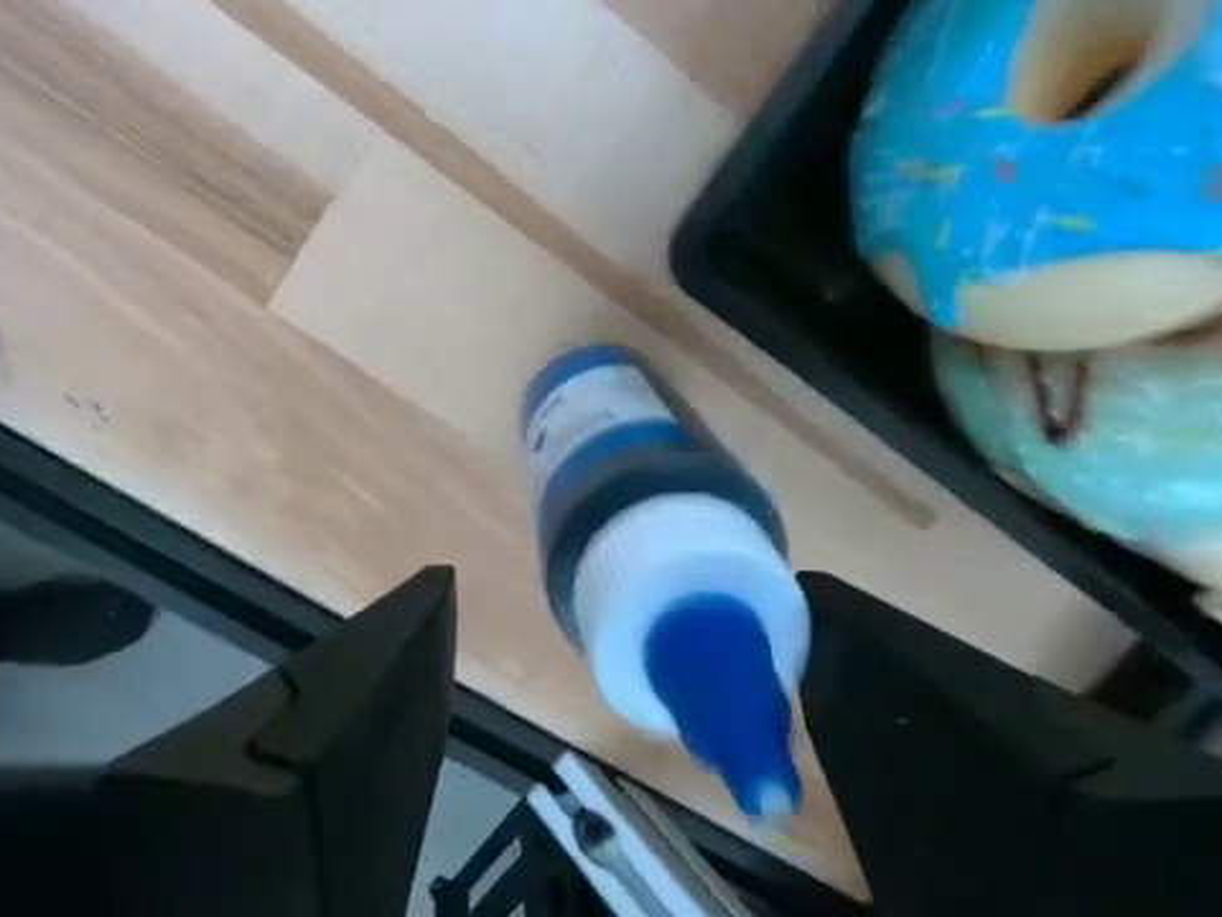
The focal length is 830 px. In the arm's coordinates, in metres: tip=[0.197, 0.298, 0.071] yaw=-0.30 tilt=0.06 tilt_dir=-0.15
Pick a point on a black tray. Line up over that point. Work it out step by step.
Black tray: at (828, 268)
Where the gripper would land: (631, 603)
Error right in the picture ≈ 0.051 m
Error up in the picture ≈ 0.034 m
Picture right, in the arm's axes = (cos(yaw), sin(yaw)) = (cos(-0.30), sin(-0.30)) = (0.955, -0.296)
Picture up, in the arm's axes = (-sin(yaw), cos(yaw)) = (0.296, 0.955)
Move = error right * picture right + error up * picture up = 0.051 * (0.955, -0.296) + 0.034 * (0.296, 0.955) = (0.059, 0.017) m
New position = tip + move = (0.197, 0.298) + (0.059, 0.017) = (0.256, 0.315) m
Length of the move = sqrt(0.059^2 + 0.017^2) = 0.061 m
Lined up before the move (within 0.02 m)? 0.061 >= 0.02, so no
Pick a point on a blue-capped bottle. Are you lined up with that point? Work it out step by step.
Blue-capped bottle: at (655, 574)
Where the gripper would land: (631, 603)
Error right in the picture ≈ 0.000 m
Error up in the picture ≈ 0.009 m
Picture right, in the arm's axes = (cos(yaw), sin(yaw)) = (cos(-0.30), sin(-0.30)) = (0.955, -0.296)
Picture up, in the arm's axes = (-sin(yaw), cos(yaw)) = (0.296, 0.955)
Move = error right * picture right + error up * picture up = 0.000 * (0.955, -0.296) + 0.009 * (0.296, 0.955) = (0.003, 0.009) m
New position = tip + move = (0.197, 0.298) + (0.003, 0.009) = (0.200, 0.307) m
Length of the move = sqrt(0.003^2 + 0.009^2) = 0.009 m
Lined up (within 0.02 m)? 0.009 < 0.02, so yes
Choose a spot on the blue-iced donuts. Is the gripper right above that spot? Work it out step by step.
Blue-iced donuts: at (1121, 151)
Where the gripper would land: (631, 603)
Error right in the picture ≈ 0.065 m
Error up in the picture ≈ 0.057 m
Picture right, in the arm's axes = (cos(yaw), sin(yaw)) = (cos(-0.30), sin(-0.30)) = (0.955, -0.296)
Picture up, in the arm's axes = (-sin(yaw), cos(yaw)) = (0.296, 0.955)
Move = error right * picture right + error up * picture up = 0.065 * (0.955, -0.296) + 0.057 * (0.296, 0.955) = (0.079, 0.035) m
New position = tip + move = (0.197, 0.298) + (0.079, 0.035) = (0.276, 0.333) m
Length of the move = sqrt(0.079^2 + 0.035^2) = 0.086 m
Lined up (within 0.02 m)? 0.086 >= 0.02, so no
